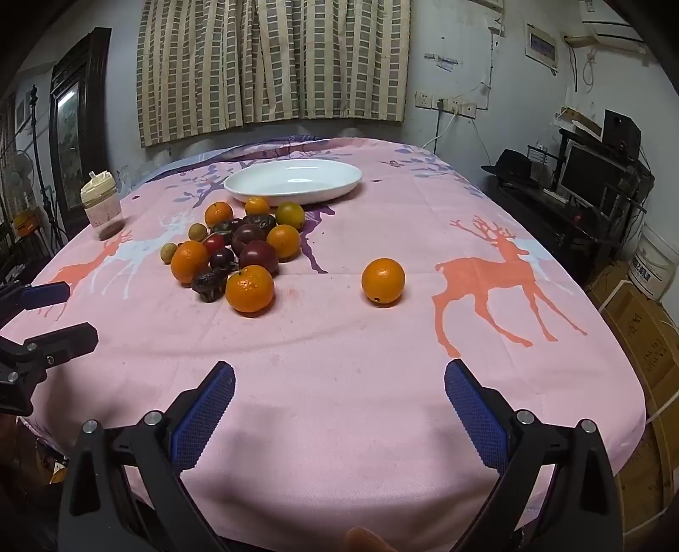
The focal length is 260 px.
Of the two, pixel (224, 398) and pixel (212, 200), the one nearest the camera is pixel (224, 398).
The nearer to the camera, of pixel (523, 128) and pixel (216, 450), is pixel (216, 450).
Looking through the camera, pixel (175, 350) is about 17.7 centimetres away.
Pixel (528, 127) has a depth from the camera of 99.0 centimetres.
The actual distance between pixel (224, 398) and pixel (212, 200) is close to 44.7 centimetres.
